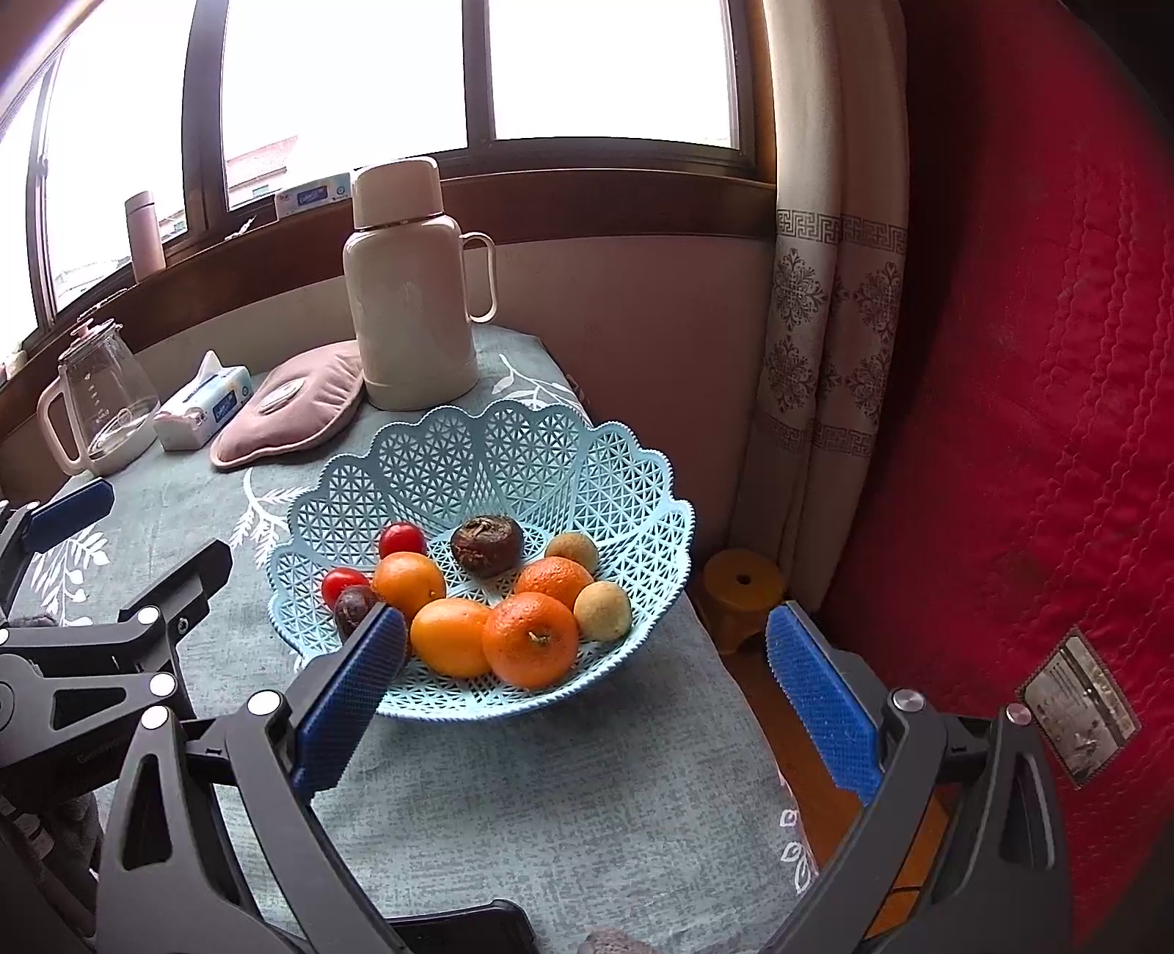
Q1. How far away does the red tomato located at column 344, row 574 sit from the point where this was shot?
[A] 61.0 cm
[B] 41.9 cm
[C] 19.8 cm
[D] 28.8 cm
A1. C

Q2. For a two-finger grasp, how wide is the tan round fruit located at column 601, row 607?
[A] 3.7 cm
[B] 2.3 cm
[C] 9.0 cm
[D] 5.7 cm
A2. B

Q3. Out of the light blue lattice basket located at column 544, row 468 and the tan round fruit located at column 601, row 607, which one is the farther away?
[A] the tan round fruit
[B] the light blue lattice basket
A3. B

